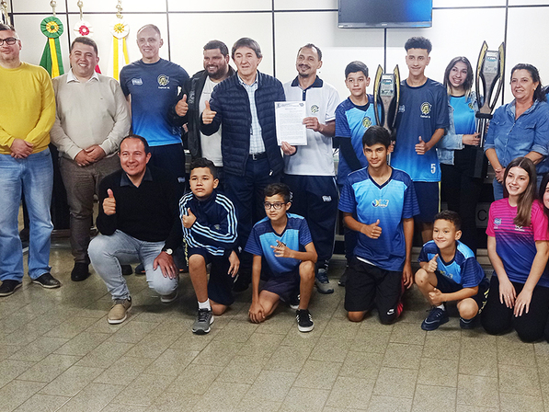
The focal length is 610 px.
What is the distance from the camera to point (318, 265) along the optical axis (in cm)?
482

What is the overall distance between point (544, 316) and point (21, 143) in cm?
371

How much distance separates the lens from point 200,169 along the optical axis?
398cm

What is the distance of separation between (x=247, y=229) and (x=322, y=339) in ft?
3.89

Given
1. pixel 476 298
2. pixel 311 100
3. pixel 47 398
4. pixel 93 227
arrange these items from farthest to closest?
pixel 93 227, pixel 311 100, pixel 476 298, pixel 47 398

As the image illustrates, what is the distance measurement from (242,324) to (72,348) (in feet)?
3.36

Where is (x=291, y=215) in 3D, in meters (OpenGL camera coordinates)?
(0.12, -0.06, -4.07)

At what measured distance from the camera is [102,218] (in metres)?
4.19

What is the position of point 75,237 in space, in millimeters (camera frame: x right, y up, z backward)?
(-1597, -253, -5102)

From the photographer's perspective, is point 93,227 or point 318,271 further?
point 93,227

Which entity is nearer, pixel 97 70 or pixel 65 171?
pixel 65 171

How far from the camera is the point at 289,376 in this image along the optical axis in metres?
3.27

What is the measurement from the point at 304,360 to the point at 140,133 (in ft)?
7.82

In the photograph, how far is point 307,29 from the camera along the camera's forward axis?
7335 millimetres

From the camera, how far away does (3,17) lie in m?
7.48

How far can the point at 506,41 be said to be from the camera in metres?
6.79

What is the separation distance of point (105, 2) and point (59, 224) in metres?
3.27

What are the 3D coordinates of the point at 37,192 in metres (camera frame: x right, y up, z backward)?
(-1.77, 0.10, -4.74)

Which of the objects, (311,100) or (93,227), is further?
(93,227)

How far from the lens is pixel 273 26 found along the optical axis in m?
7.44

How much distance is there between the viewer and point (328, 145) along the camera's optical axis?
4.57 m

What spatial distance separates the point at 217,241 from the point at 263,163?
29.1 inches

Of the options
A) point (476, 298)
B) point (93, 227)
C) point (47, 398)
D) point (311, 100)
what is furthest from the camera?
point (93, 227)
